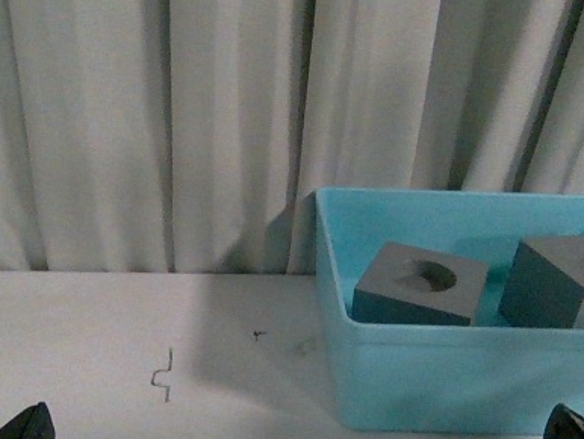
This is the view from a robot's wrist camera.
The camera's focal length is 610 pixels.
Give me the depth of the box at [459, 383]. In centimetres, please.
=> 43.4 centimetres
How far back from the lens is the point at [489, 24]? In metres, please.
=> 0.579 metres
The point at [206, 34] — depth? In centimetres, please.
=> 51.4 centimetres
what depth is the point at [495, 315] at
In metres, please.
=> 0.604 metres
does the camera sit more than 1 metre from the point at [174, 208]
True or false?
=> false
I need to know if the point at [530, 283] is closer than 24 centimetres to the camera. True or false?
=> false
